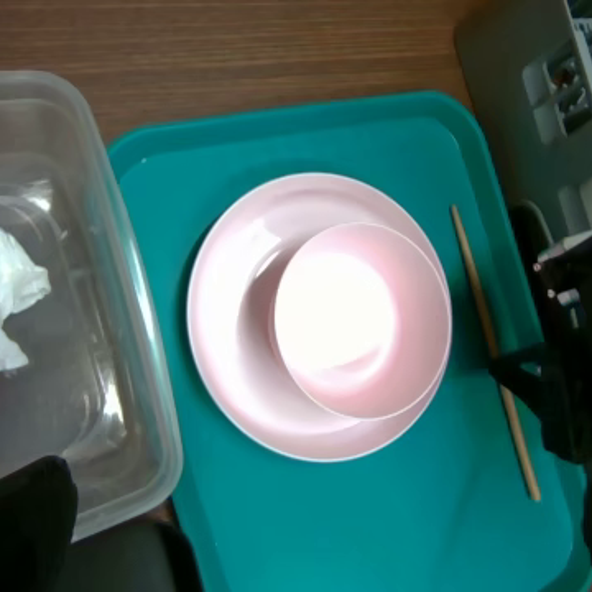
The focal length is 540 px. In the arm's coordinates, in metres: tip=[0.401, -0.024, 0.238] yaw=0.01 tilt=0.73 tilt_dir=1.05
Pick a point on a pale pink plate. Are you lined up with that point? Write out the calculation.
Pale pink plate: pixel (309, 203)
Going straight down, the gripper lands at: (188, 426)
Offset right in the picture ≈ 0.087 m
Offset up in the picture ≈ 0.138 m
Picture right, in the arm's axes = (cos(yaw), sin(yaw)) = (cos(0.01), sin(0.01)) = (1.000, 0.010)
Picture up, in the arm's axes = (-sin(yaw), cos(yaw)) = (-0.010, 1.000)
Move = offset right × picture right + offset up × picture up = 0.087 × (1.000, 0.010) + 0.138 × (-0.010, 1.000) = (0.086, 0.139) m
Goal = tip + move = (0.401, -0.024) + (0.086, 0.139) = (0.487, 0.115) m
Length of the move = √(0.086² + 0.139²) = 0.163 m
Lined up (within 0.02 m)? 0.163 ≥ 0.02, so no
